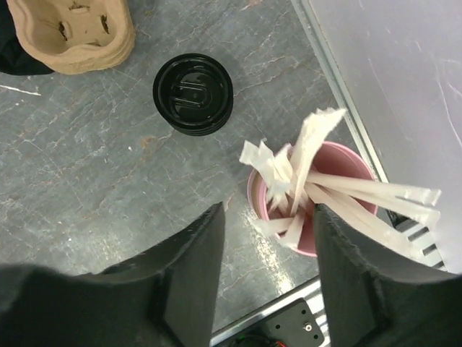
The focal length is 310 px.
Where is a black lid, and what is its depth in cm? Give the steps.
Pixel: (191, 87)
Edge pixels: (193, 53), (193, 135)
Span in the image = 135 - 53 = 82 px
Physical span: about 9.3 cm
Distance = focal length * physical span / span in the image = 310 * 9.3 / 82 = 35.2 cm
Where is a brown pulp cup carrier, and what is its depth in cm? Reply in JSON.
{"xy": [74, 34], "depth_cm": 35.3}
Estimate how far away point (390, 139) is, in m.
0.447
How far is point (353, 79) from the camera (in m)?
0.452
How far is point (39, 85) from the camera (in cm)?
37.8
